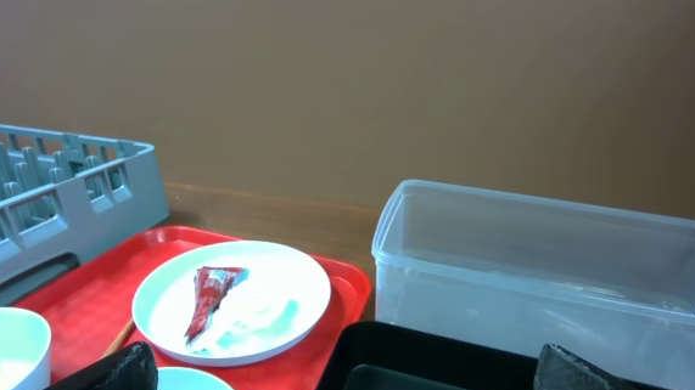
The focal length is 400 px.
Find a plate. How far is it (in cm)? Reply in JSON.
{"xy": [274, 304], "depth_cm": 39.3}
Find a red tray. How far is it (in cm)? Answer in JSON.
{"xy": [83, 303], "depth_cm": 38.3}
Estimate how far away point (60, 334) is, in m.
0.346
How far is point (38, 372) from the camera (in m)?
0.258
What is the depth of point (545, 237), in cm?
43.2
